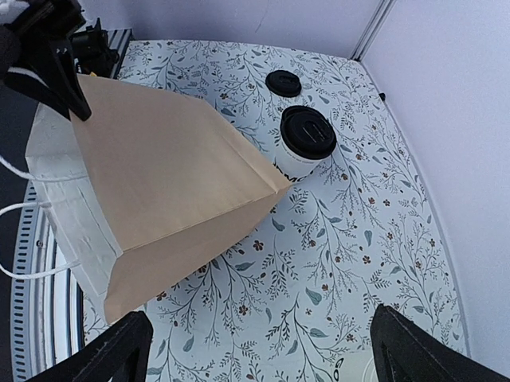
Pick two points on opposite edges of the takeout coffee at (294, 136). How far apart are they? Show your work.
Real size ~ 8.5 cm
Endpoints: (280, 122), (320, 161)
Apparent size = sqrt((320 - 280)**2 + (161 - 122)**2) = 56 px
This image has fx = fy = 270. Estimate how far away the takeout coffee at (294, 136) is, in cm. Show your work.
Distance from the camera = focal length * real size / apparent size = 270 * 8.5 / 56 = 41.0 cm
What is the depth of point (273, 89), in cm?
59.7
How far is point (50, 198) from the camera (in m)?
0.240
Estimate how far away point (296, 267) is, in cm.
41.8
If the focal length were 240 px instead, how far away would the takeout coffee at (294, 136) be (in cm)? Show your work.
Distance from the camera = focal length * real size / apparent size = 240 * 8.5 / 56 = 36.4 cm
